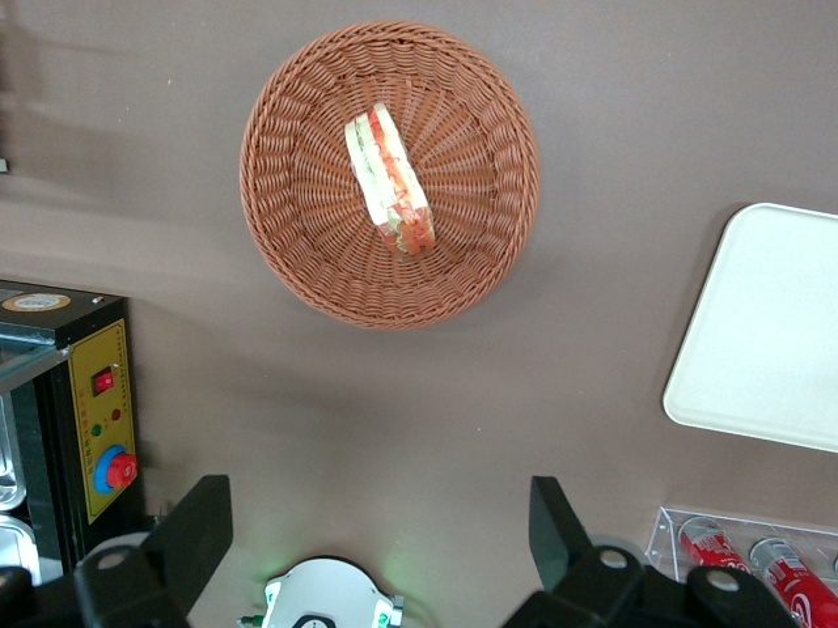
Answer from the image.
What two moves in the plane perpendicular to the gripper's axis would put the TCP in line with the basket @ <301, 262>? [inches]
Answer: Left: 4.6 in, up: 2.0 in
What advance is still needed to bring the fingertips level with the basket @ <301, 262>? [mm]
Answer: About 401 mm
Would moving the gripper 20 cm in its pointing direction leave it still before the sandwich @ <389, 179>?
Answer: Yes
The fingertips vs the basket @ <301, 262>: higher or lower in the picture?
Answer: Lower
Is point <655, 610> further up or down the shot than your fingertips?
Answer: Down
